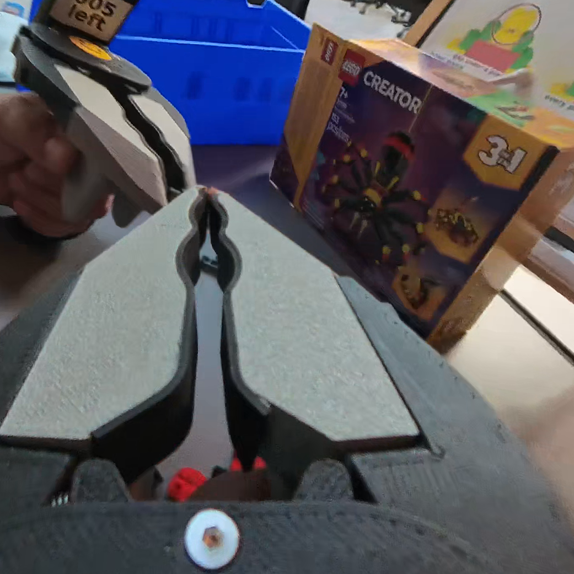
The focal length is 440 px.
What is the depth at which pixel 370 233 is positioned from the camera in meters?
0.32

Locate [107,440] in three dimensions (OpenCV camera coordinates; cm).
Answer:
(-2.7, 2.2, 6.4)

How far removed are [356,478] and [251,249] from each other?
5.4cm

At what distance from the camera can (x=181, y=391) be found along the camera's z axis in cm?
7.4

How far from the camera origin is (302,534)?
55mm

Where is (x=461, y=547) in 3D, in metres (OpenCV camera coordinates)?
(0.018, 0.028, 0.058)

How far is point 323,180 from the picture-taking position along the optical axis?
345mm

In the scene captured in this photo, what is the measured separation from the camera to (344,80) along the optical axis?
0.996 ft

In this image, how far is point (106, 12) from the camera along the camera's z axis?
23.1 cm

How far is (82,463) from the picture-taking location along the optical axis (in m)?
0.06

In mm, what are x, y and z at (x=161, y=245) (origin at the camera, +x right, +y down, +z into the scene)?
(-30, -10, 101)

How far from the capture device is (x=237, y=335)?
8.3cm

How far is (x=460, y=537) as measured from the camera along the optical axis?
0.06 metres
